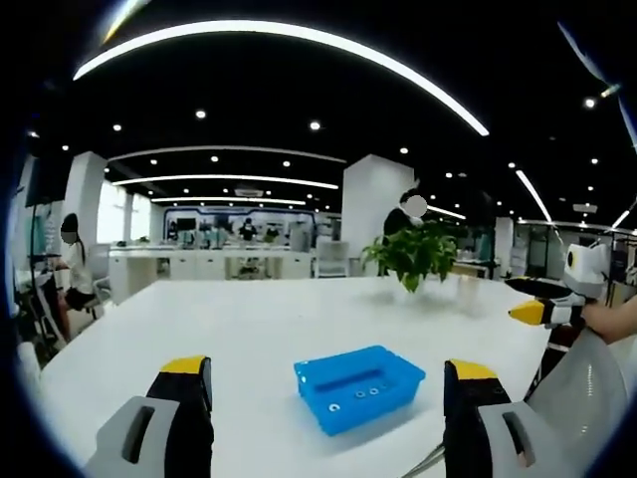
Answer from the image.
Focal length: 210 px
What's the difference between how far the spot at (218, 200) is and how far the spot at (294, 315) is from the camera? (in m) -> 4.08 meters
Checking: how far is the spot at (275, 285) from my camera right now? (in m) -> 1.04 meters
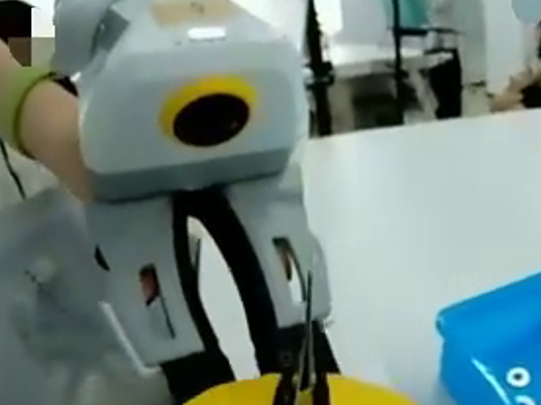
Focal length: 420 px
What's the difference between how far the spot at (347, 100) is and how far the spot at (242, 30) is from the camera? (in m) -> 2.72 meters
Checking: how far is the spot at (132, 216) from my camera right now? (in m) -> 0.15 meters
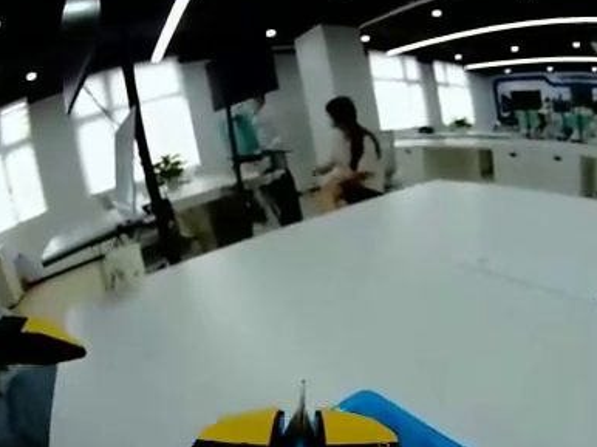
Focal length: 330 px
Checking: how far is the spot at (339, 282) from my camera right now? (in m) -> 0.46 meters
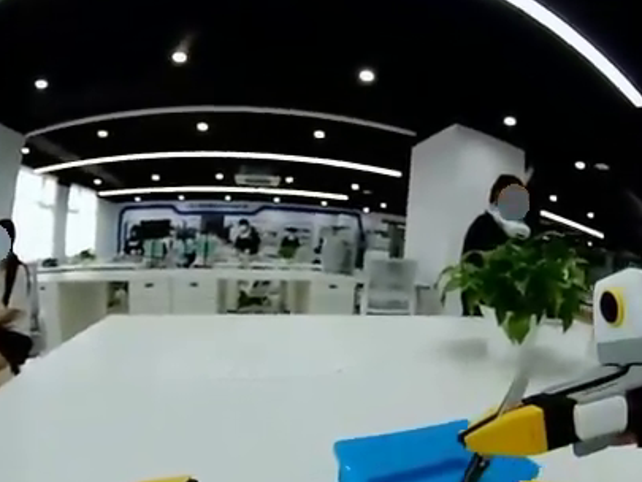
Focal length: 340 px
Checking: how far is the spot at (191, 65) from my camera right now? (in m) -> 2.77 meters
